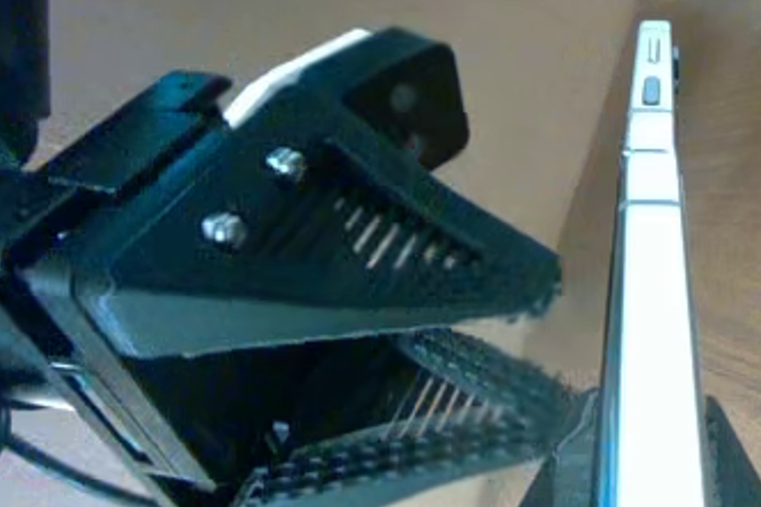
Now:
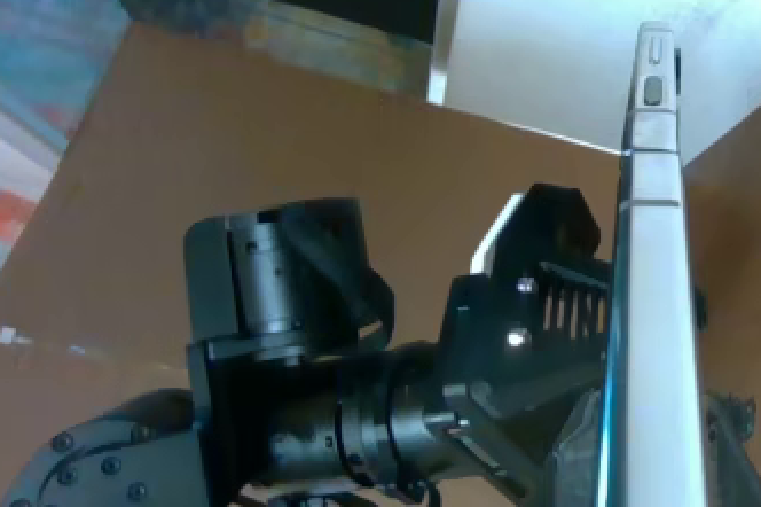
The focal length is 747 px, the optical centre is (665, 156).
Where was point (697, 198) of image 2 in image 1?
[658, 7]
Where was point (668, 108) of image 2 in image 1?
moved
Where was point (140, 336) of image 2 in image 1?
out of view
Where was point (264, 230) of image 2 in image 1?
moved
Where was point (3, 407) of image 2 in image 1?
out of view
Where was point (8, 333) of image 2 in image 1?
out of view
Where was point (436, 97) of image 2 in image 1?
out of view
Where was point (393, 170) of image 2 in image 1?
out of view
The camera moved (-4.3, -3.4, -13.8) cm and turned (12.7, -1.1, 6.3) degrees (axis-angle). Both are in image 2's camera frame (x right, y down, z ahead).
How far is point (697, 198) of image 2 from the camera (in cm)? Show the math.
In image 1: (658, 7)
Lens distortion: small
With the camera's turn undone = (658, 7) rotated by (-12.7, 1.1, -6.3) degrees = (665, 175)
Parallax in x = 665 − 697 = -32 px
Pixels from centre = 665 − 665 = 0 px
Depth = (focal length × move right − pixels from centre × move ahead) / parallax = (747 × (-4.3) − 0 × (-13.8)) / (-32) = (-3212.1 − 0) / (-32) = -3212.1 / (-32) = 100.4 cm
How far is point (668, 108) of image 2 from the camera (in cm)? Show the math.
In image 1: it moved, so can't triangulate
Depth by eye ≈ 12.4 cm
